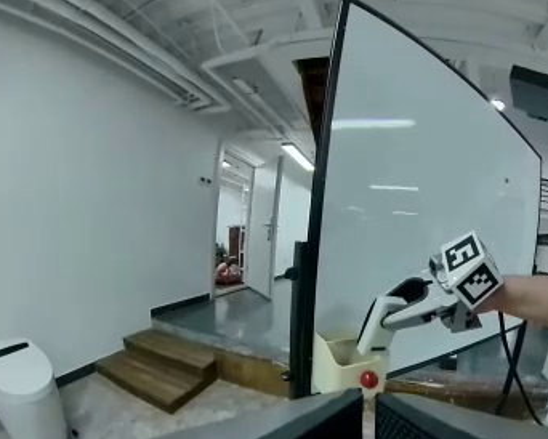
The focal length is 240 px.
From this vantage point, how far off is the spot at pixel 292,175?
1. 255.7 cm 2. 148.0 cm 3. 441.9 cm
3
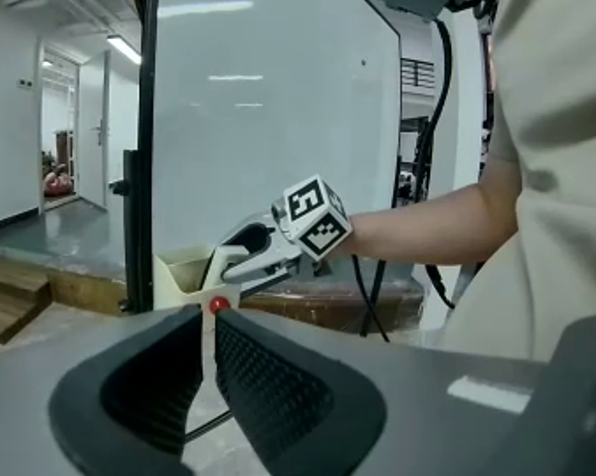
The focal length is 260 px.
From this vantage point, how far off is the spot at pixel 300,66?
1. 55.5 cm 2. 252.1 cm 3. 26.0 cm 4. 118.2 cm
1
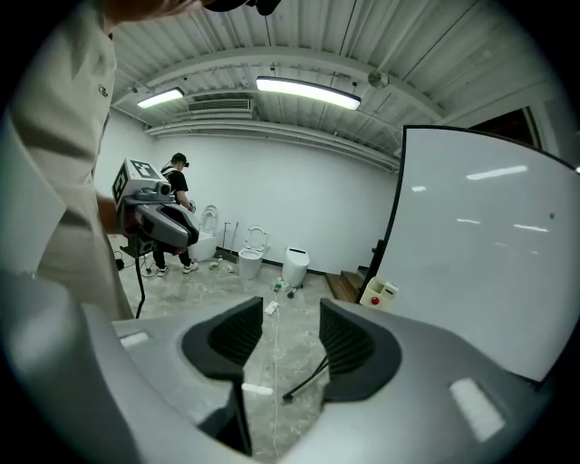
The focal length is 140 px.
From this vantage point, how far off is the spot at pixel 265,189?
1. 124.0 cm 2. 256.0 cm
2
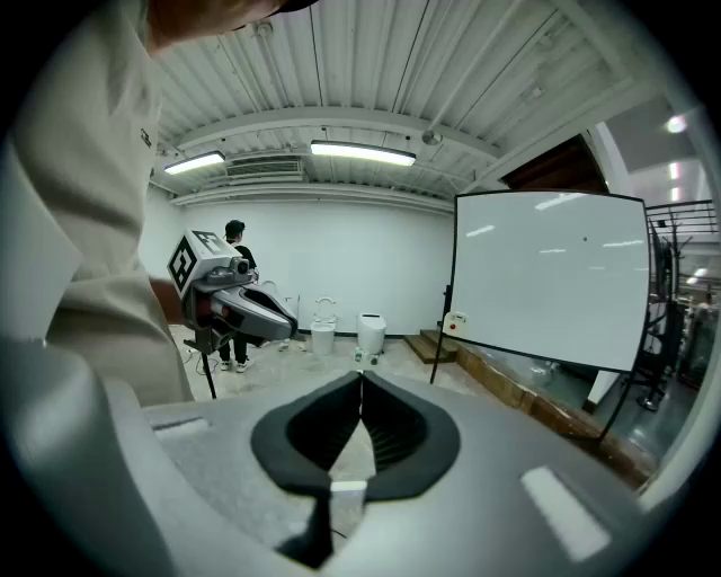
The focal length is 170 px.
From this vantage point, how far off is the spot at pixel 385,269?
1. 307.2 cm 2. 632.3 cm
1
